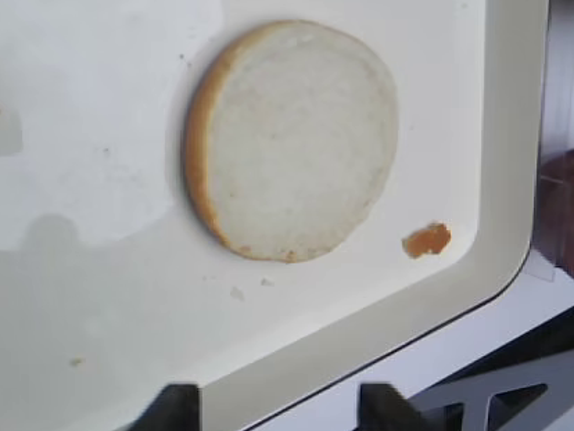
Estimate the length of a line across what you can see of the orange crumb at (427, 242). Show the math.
Real span ≈ 2.4 cm
Edges: (406, 253), (451, 230)
Apparent span = √((451 - 406)² + (253 - 230)²) = 51 px
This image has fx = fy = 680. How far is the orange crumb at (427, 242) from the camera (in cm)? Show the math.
Distance = focal length × real span / apparent span = 680 × 2.4 / 51 = 32.0 cm
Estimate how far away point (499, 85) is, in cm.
29.3
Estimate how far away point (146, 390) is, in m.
0.259
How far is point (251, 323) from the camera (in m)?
0.275
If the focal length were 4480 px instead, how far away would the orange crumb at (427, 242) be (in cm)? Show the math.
Distance = focal length × real span / apparent span = 4480 × 2.4 / 51 = 210.8 cm
